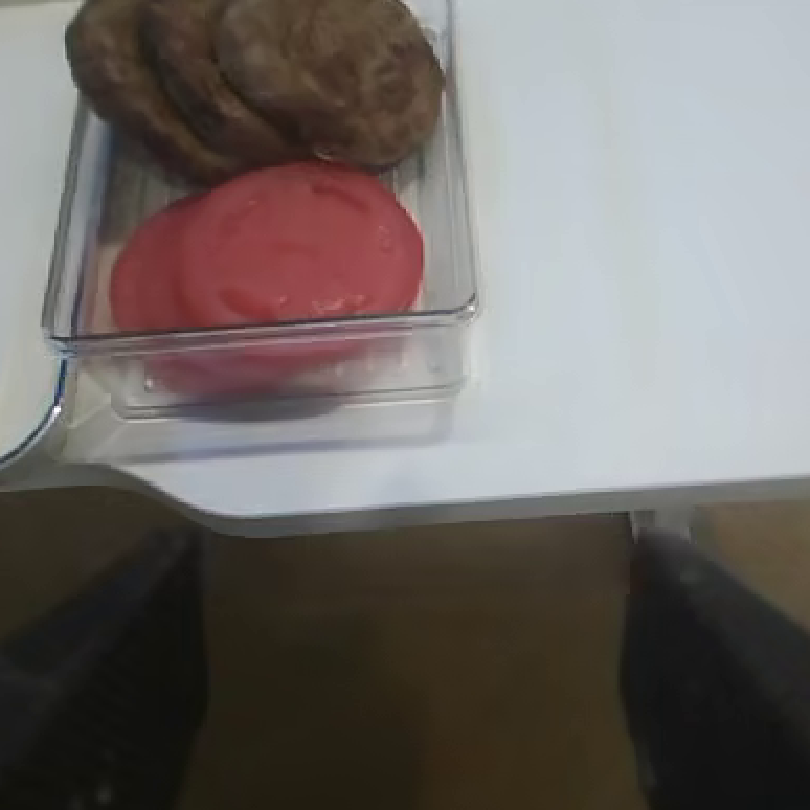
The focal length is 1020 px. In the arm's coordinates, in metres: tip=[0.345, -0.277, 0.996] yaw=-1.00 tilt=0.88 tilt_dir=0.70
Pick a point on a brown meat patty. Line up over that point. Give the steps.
Brown meat patty: pixel (183, 13)
Going straight down, the gripper lands at: (512, 800)
Offset right in the picture ≈ -0.098 m
Offset up in the picture ≈ 0.246 m
Picture right, in the arm's axes = (cos(yaw), sin(yaw)) = (cos(-1.00), sin(-1.00)) = (0.540, -0.841)
Picture up, in the arm's axes = (-sin(yaw), cos(yaw)) = (0.841, 0.540)
Move = offset right × picture right + offset up × picture up = -0.098 × (0.540, -0.841) + 0.246 × (0.841, 0.540) = (0.154, 0.215) m
Goal = tip + move = (0.345, -0.277) + (0.154, 0.215) = (0.499, -0.062) m
Length of the move = √(0.154² + 0.215²) = 0.264 m
Lined up already (within 0.02 m)? 0.264 ≥ 0.02, so no
